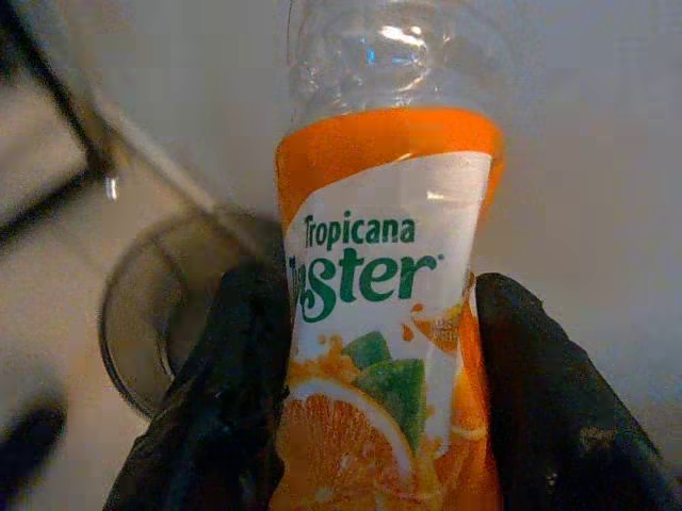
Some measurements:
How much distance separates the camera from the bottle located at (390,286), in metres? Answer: Around 0.067 m.
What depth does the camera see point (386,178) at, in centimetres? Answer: Around 6.7 cm.
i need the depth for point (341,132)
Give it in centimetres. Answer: Around 7.0 cm.
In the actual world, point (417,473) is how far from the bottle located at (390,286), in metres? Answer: Around 0.027 m.
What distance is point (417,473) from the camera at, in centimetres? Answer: Around 6.3 cm.
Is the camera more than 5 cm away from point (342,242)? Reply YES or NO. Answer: YES.
